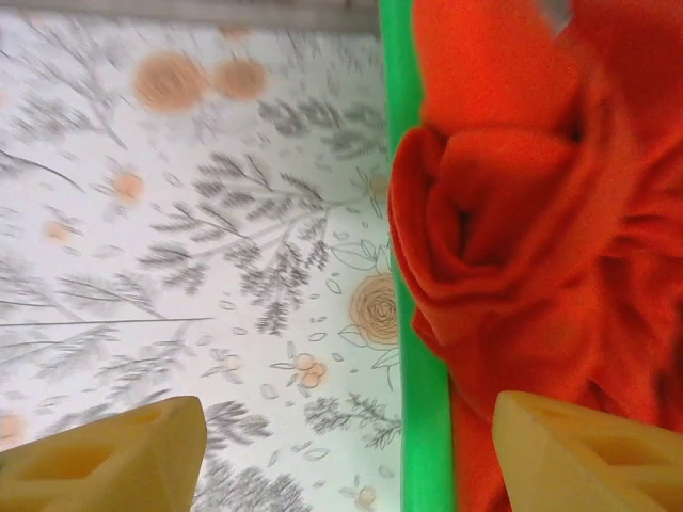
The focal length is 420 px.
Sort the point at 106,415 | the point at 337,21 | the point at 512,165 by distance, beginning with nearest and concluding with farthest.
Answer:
the point at 512,165 < the point at 106,415 < the point at 337,21

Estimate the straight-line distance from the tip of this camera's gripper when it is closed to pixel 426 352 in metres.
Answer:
0.038

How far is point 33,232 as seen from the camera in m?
0.216

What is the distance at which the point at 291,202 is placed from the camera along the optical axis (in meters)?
0.234

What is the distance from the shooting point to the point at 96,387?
0.667ft

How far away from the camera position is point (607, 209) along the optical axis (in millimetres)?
109

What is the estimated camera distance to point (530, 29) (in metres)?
0.103

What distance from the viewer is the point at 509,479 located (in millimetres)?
88

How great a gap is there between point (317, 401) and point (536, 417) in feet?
0.496

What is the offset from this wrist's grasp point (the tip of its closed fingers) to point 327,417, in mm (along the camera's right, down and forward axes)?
(-10, 47, 118)

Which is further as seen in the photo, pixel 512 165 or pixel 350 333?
pixel 350 333

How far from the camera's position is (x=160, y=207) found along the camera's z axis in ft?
0.741

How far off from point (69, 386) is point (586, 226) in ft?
0.757

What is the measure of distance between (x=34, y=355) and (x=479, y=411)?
21.0 centimetres

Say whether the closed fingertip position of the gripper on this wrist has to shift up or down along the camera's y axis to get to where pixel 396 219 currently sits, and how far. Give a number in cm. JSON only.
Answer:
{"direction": "up", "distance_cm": 4.5}

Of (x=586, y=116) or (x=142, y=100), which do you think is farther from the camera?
(x=142, y=100)

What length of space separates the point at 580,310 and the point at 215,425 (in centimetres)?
17.2

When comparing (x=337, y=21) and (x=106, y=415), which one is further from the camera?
(x=337, y=21)

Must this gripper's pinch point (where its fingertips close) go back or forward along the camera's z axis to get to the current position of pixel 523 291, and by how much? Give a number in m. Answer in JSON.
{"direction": "forward", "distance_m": 0.019}

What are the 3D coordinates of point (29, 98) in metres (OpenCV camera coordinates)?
(-0.177, -0.088, 0.232)

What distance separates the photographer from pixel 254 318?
8.58 inches

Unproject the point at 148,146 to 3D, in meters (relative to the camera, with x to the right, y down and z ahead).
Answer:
(-0.110, -0.061, 0.233)

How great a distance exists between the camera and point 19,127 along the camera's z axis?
8.96 inches

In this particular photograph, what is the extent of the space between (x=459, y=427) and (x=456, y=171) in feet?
0.239

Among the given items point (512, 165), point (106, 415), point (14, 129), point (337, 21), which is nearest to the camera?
point (512, 165)

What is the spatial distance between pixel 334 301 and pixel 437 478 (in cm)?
11.8

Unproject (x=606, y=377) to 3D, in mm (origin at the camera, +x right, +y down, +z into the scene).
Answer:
(74, 34, 116)
